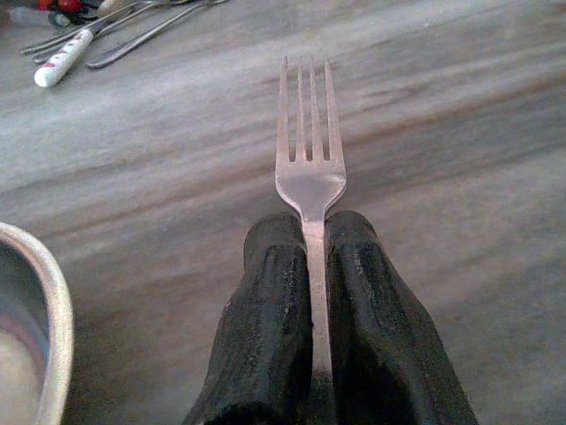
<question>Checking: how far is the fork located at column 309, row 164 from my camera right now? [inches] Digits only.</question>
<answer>5.3</answer>
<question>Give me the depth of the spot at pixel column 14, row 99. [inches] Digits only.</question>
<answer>9.2</answer>
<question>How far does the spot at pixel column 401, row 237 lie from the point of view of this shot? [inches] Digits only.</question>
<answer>4.6</answer>
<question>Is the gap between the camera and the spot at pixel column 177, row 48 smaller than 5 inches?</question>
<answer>No.</answer>
